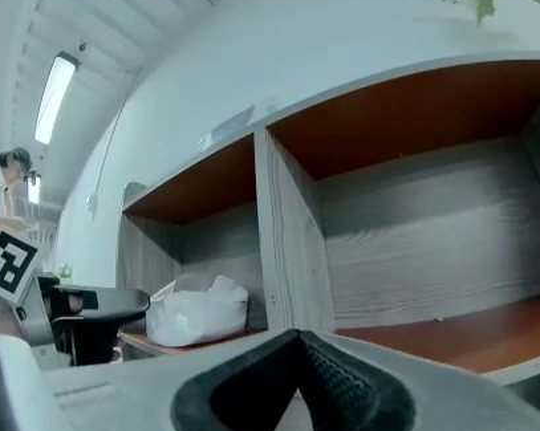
Looking at this photo, what's the depth of pixel (457, 104)? Give it in centimeters. Tell me briefly.
About 12 cm.
Pixel (231, 370) closer than pixel (281, 133)?
yes
Distance of pixel (210, 82) from the lens? Give it in centimeters. Tell me briefly.
Close to 53 cm.
What is the depth value of pixel (410, 182)? Give it in centimeters. Tell me briefly.
21 cm.
